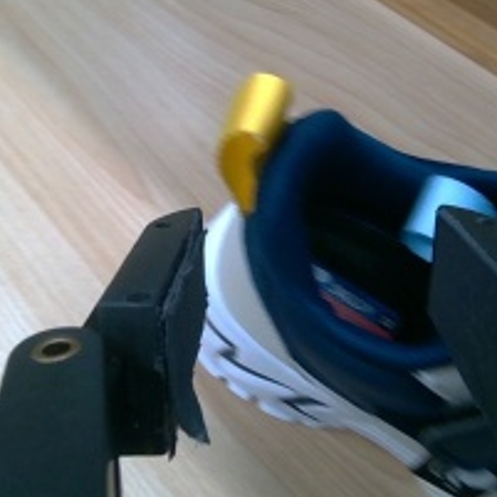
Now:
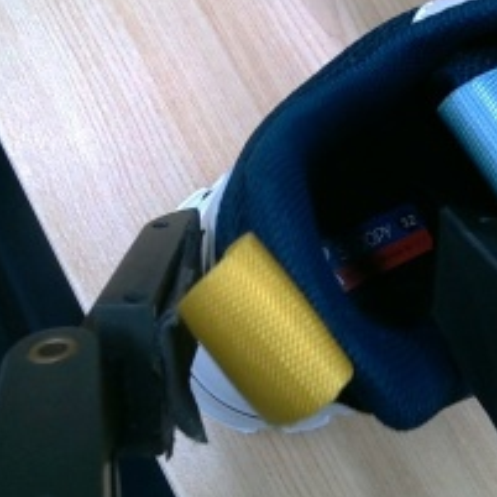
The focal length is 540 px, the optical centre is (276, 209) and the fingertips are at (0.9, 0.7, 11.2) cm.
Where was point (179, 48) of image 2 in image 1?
[16, 230]
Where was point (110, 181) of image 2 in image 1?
out of view
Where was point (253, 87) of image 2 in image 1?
[80, 247]
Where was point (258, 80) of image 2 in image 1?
[84, 241]
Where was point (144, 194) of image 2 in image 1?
out of view
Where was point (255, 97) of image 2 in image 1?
[83, 255]
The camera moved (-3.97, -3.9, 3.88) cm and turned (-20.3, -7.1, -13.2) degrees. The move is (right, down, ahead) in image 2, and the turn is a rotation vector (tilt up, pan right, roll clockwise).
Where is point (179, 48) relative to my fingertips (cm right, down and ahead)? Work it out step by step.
Match in image 1: (16, 230)
Lens distortion: small
With the camera's turn undone = (16, 230) rotated by (20.3, 7.1, 13.2) degrees = (104, -17)
Shift in x = 104 - 179 = -75 px
Pixels from centre = 104 - 276 = -172 px
Depth = (focal length * move right - pixels from centre * move ahead) / shift = (540 * (-3.97) - (-172) * 3.88) / (-75) = (-2143.8 - (-667.36)) / (-75) = -1476.44 / (-75) = 19.7 cm
Right of the camera = (x - centre x) * depth / focal length = (179 - 276) * 19.7 / 540 = -3.5 cm
Down from the camera = (y - centre y) * depth / focal length = (48 - 209) * 19.7 / 540 = -5.9 cm
From the fingertips = (right, down, depth) - fingertips = (-3.5, -5.9, 19.7) - (0.9, 0.7, 11.2) = (-4.4, -6.6, 8.5) cm
Would closing now pinch that exact spot? no
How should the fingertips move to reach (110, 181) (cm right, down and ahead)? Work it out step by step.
Match in image 1: out of view, so can't triangulate
Depth: about 18.3 cm
Right of the camera = (x - centre x) * depth / focal length = (110 - 276) * 18.3 / 540 = -5.6 cm
Down from the camera = (y - centre y) * depth / focal length = (181 - 209) * 18.3 / 540 = -0.9 cm
From the fingertips = (right, down, depth) - fingertips = (-5.6, -0.9, 18.3) - (0.9, 0.7, 11.2) = (-6.5, -1.6, 7.1) cm
Would closing now pinch that exact spot? no
